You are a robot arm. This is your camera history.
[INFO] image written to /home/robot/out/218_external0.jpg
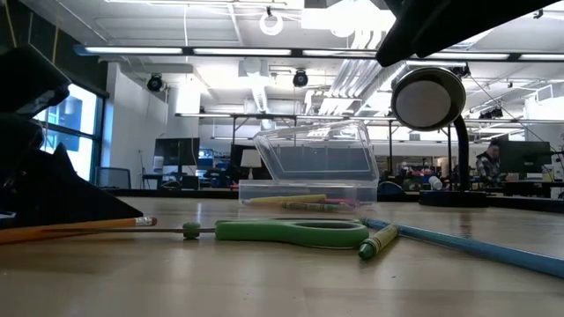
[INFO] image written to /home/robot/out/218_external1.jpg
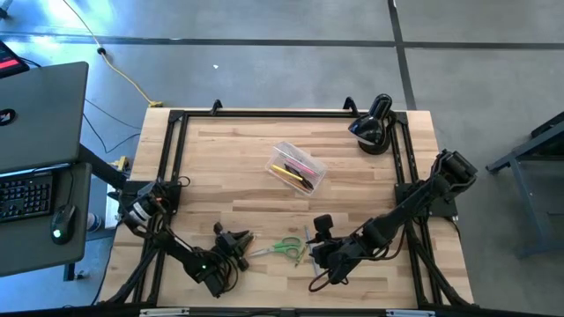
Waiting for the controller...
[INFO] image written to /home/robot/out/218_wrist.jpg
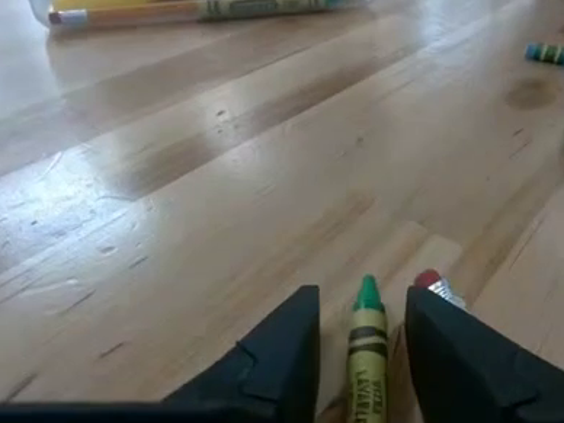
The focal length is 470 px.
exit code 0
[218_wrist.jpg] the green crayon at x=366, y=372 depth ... 94 millimeters
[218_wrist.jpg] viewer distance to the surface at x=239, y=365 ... 69 millimeters
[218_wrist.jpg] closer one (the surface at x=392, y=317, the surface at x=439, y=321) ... the surface at x=439, y=321
